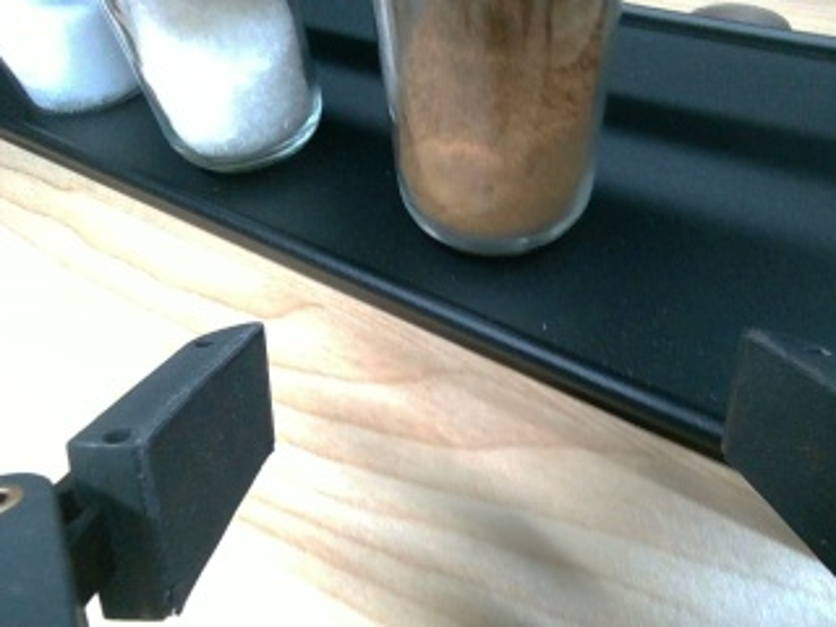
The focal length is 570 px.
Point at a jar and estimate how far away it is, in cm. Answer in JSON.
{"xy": [492, 64], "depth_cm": 12.9}
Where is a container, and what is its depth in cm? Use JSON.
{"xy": [48, 35], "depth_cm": 21.2}
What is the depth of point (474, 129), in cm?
14.4
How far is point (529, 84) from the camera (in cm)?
13.3
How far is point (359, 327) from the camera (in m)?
0.165
